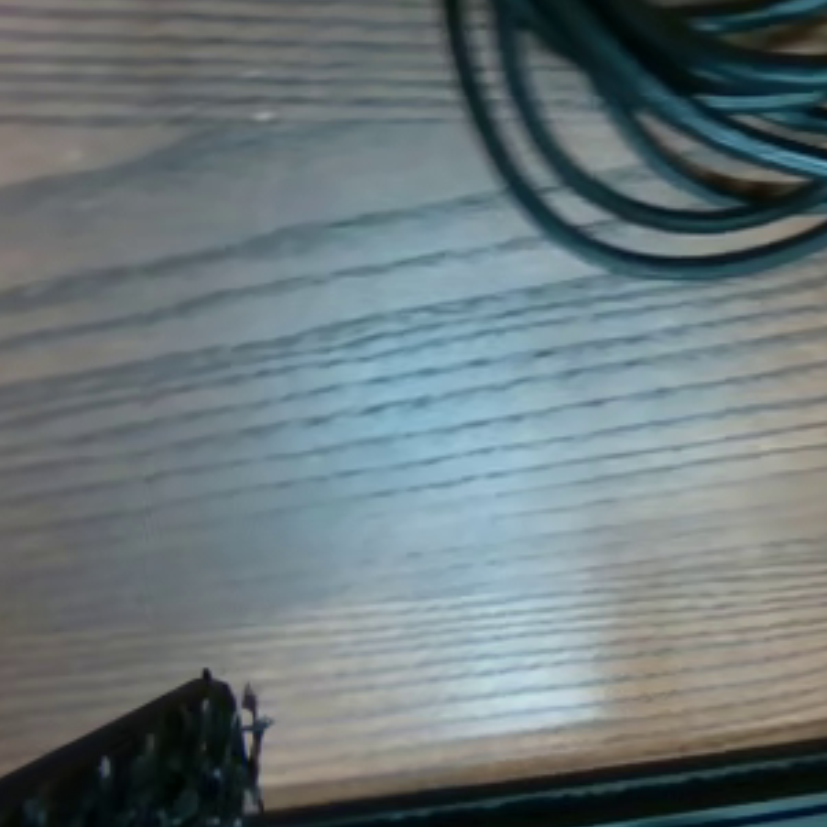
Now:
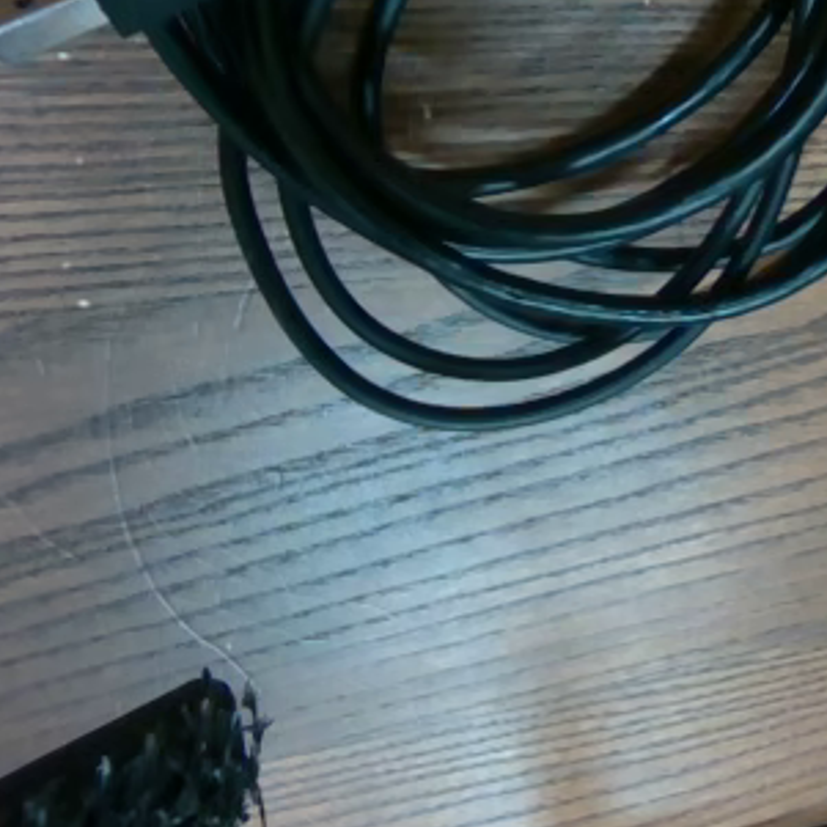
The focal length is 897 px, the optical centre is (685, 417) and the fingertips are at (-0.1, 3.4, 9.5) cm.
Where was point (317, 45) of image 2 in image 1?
out of view
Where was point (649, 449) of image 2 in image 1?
[790, 330]
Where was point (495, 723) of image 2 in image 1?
[596, 591]
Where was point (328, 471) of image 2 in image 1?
[477, 317]
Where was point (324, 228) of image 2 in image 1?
[534, 60]
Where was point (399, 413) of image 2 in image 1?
[596, 255]
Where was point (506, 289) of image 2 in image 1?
[723, 133]
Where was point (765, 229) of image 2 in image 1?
out of view
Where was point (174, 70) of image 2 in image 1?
out of view
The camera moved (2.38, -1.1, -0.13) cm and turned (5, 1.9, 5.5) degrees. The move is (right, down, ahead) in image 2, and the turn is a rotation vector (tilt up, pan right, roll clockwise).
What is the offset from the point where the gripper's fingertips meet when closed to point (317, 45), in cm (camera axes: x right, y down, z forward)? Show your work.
Match in image 1: out of view, so can't triangulate
Depth ≈ 13.1 cm
Right of the camera = (x − centre x) × depth ÷ focal length = (317 − 685) × 13.1 ÷ 897 = -5.4 cm
Down from the camera = (y − centre y) × depth ÷ focal length = (45 − 417) × 13.1 ÷ 897 = -5.4 cm
From the fingertips = (right, down, depth) − fingertips = (-5.4, -5.4, 13.1) − (-0.1, 3.4, 9.5) = (-5.3, -8.8, 3.6) cm
Between the fingers? no
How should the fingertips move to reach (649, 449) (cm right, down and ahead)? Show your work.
Match in image 1: (790, 330)
Lens distortion: small
Without the rotation = (790, 330) rotated by (-5, -1.9, -5.5) degrees = (755, 400)
Disparity in x = 755 − 649 = 106 px
Pixels from centre = 755 − 685 = 70 px
Depth = (focal length × move right − pixels from centre × move ahead) ÷ disparity = (897 × 2.38 − 70 × (-0.13)) ÷ 106 = (2134.86 − (-9.1)) ÷ 106 = 2143.96 ÷ 106 = 20.2 cm
Right of the camera = (x − centre x) × depth ÷ focal length = (649 − 685) × 20.2 ÷ 897 = -0.8 cm
Down from the camera = (y − centre y) × depth ÷ focal length = (449 − 417) × 20.2 ÷ 897 = 0.7 cm
From the fingertips = (right, down, depth) − fingertips = (-0.8, 0.7, 20.2) − (-0.1, 3.4, 9.5) = (-0.7, -2.7, 10.7) cm
Between the fingers? no
